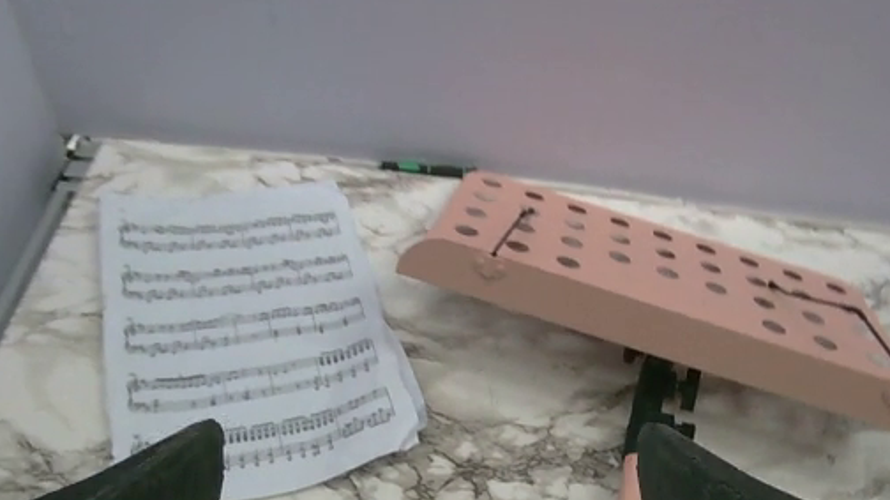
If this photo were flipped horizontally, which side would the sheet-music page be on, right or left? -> right
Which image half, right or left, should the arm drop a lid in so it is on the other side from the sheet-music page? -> right
